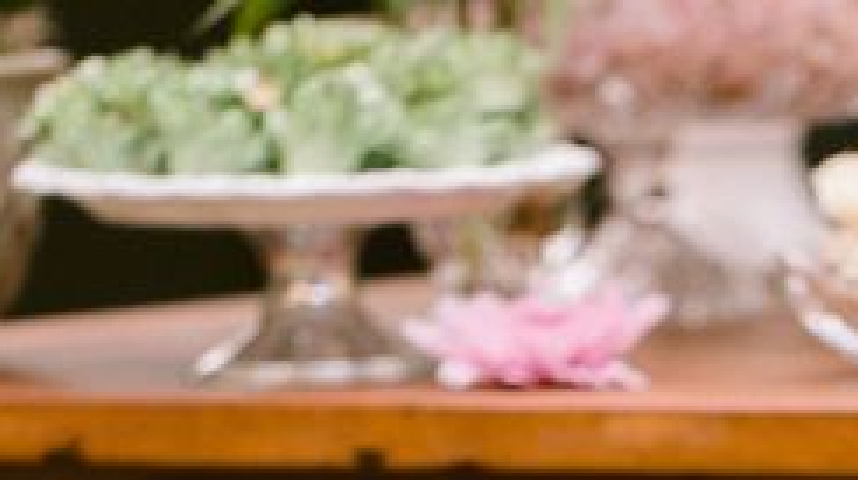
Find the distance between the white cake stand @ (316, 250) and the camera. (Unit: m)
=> 3.11
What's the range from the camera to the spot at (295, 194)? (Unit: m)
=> 3.04
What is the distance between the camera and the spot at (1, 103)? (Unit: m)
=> 3.23
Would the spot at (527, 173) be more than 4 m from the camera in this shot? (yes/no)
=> No
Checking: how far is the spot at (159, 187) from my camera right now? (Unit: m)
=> 3.04
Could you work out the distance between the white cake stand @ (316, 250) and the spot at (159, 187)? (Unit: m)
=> 0.10
